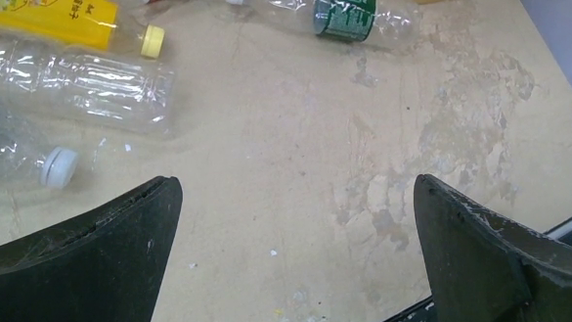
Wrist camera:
Which vertical edge of the frame is the closest one to the white cap at (62,161), right or left?
Answer: Left
The white cap at (62,161) gets reached by a sideways scan starting at the image centre if the scan goes which way, left or right?
Answer: Left
